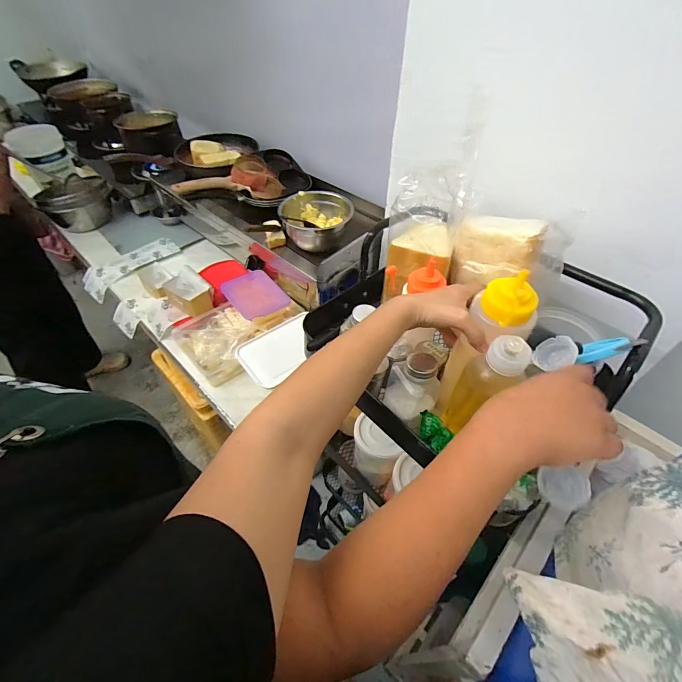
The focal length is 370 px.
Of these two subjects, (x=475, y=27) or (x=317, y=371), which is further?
(x=475, y=27)

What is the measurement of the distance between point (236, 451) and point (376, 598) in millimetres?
141

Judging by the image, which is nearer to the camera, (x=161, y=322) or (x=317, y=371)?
(x=317, y=371)

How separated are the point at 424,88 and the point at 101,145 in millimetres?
1360

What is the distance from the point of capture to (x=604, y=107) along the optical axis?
1.835 ft

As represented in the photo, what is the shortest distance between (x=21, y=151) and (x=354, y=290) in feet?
4.065

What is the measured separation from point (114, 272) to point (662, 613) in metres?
1.224

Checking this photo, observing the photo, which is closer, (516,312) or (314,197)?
(516,312)

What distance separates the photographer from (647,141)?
1.774ft

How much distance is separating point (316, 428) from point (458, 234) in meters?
0.363

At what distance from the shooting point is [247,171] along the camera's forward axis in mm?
1000

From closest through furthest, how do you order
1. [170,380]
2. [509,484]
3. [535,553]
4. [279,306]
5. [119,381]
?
1. [509,484]
2. [535,553]
3. [279,306]
4. [170,380]
5. [119,381]

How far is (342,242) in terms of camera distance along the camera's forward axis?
0.874 metres

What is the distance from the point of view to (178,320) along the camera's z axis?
2.942 feet

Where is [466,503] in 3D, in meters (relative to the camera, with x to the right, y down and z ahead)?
(0.094, 0.123, 0.276)

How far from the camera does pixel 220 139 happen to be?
3.794 feet

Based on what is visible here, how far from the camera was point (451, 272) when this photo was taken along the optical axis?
54.2cm

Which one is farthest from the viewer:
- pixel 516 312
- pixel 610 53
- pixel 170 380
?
pixel 170 380

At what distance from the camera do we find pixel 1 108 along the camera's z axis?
154.0 cm

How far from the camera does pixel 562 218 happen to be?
0.648 meters

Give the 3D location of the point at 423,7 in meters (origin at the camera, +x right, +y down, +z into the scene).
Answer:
(0.129, -0.525, 0.576)

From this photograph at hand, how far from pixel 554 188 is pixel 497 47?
246mm

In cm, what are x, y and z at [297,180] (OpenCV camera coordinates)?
(-12.6, -46.5, 106.0)
